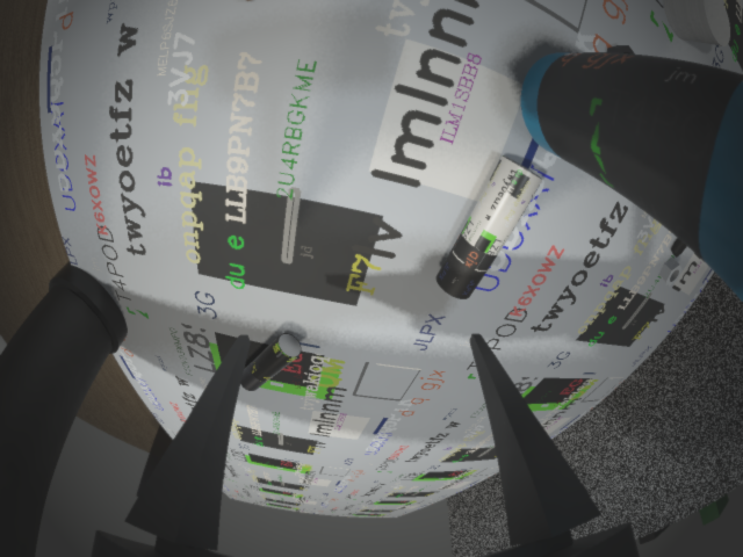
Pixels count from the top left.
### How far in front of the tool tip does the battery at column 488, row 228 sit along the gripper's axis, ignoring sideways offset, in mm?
27 mm

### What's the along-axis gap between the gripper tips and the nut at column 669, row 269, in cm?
3.4 cm

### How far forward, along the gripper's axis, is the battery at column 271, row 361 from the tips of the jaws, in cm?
3.3 cm

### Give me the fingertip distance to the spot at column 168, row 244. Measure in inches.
5.0 in

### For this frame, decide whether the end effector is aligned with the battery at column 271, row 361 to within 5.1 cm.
No

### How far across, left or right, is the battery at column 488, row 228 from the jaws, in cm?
Right 5.6 cm

